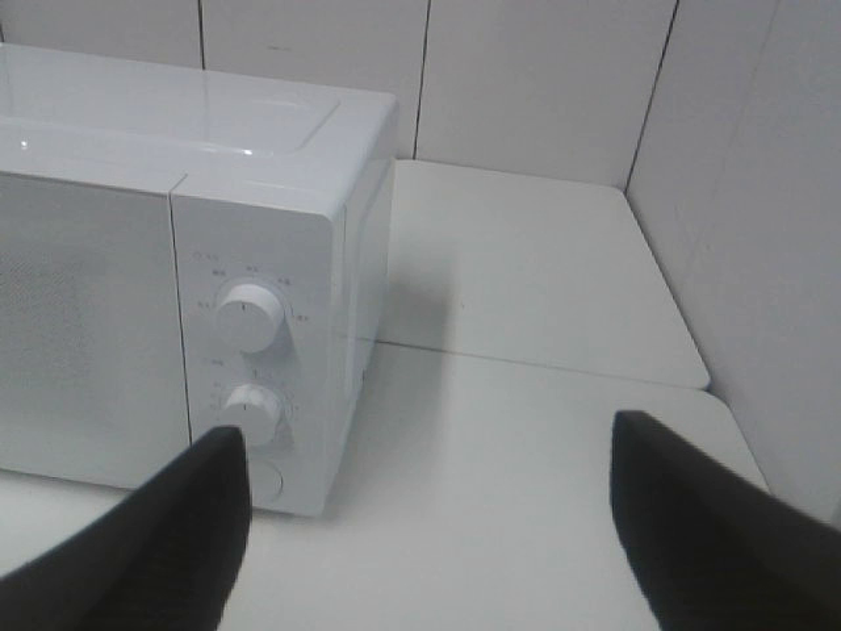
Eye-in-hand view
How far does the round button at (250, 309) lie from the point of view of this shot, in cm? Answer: Looks like 37 centimetres.
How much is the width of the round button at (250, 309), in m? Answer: Maybe 0.04 metres.
